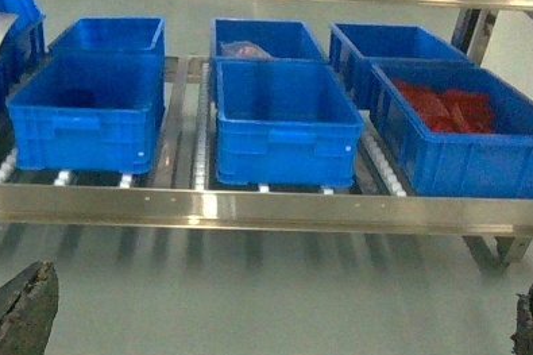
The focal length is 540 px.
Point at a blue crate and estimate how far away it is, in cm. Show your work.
Position in the image: (294, 139)
Endpoints: (217, 121), (362, 125)
Apparent size = sqrt((362 - 217)**2 + (125 - 121)**2) = 145 px
Real size ~ 31.4 cm
Depth = focal length * real size / apparent size = 540 * 31.4 / 145 = 116.9 cm
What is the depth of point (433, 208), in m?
1.204
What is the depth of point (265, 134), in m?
1.196
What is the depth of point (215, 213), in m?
1.206
